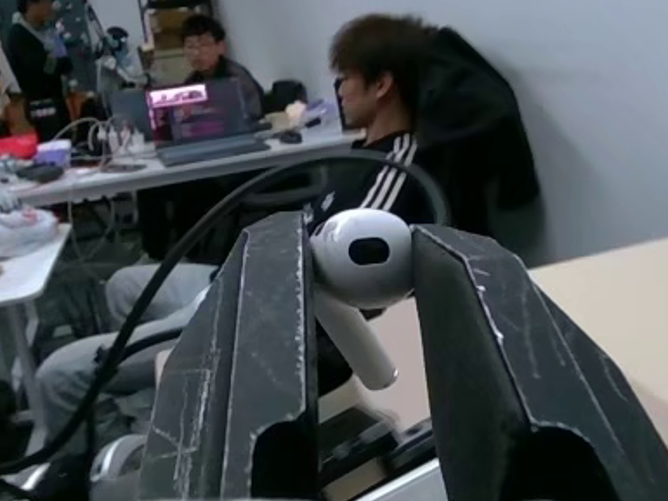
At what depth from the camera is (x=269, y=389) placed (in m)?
0.063

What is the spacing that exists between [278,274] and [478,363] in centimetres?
2.4

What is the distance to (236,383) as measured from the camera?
6.3cm

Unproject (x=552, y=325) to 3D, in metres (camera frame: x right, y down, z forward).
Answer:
(0.022, 0.008, 0.071)

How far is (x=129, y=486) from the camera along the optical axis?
1.012 ft

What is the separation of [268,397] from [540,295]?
32 mm

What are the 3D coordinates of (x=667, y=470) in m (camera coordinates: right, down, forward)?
(0.029, 0.019, 0.062)

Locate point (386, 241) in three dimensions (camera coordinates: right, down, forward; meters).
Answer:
(0.008, -0.001, 0.100)

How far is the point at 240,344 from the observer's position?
6.7cm

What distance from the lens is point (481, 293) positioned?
0.244 ft

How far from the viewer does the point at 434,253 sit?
3.46 inches

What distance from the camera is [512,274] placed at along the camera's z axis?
7.8 centimetres

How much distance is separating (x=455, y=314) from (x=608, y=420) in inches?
0.79

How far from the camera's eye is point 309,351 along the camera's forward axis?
67 mm

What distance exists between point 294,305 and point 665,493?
0.037m

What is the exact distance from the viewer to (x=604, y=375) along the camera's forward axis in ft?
0.221
